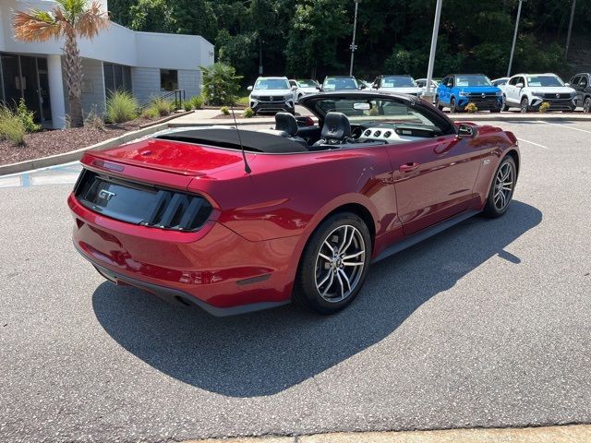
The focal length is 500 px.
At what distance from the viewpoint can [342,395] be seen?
2.70 m

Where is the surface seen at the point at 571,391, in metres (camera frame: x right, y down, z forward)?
(1.51, 0.94, 2.73)

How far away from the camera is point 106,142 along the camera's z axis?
37.6 ft

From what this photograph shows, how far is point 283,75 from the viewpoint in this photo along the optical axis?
49.6 meters

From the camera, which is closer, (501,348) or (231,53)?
(501,348)

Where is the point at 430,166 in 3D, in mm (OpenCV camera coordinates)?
(1174, -477, 4316)

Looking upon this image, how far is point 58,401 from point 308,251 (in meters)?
1.66

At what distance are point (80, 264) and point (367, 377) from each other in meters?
2.89

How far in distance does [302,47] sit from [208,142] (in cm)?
4487

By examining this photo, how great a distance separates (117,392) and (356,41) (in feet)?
174

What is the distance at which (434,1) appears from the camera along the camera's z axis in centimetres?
4769

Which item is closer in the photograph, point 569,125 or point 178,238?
point 178,238

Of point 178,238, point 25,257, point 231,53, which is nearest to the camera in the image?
point 178,238

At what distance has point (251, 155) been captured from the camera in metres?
3.25

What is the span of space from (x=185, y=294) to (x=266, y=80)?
19.3 metres

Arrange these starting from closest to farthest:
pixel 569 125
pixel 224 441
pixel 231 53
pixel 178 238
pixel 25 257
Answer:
pixel 224 441 → pixel 178 238 → pixel 25 257 → pixel 569 125 → pixel 231 53

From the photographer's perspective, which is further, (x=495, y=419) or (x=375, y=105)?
(x=375, y=105)

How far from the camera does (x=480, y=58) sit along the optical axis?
46.2 meters

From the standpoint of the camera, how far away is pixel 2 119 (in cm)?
1132

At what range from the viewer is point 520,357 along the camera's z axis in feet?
10.0

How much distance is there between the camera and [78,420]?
8.20 feet

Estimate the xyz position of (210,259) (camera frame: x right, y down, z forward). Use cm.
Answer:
(-49, 22, 283)

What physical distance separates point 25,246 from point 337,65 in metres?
46.0
